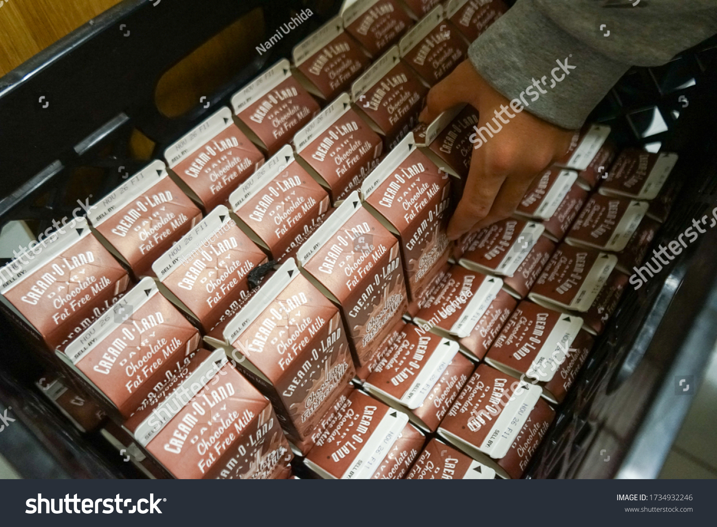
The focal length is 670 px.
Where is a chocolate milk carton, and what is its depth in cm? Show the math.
Pixel: (293, 350)
Endpoints: (275, 274), (312, 445)
Size in the image = √((312 − 275)² + (445 − 274)²) = 175 px
Real size ≈ 9.8 cm
Distance = focal length × real size ÷ size in the image = 670 × 9.8 ÷ 175 = 37.5 cm
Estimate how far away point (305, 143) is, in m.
0.44
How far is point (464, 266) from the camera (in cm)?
50.2
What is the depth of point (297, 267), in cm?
38.9
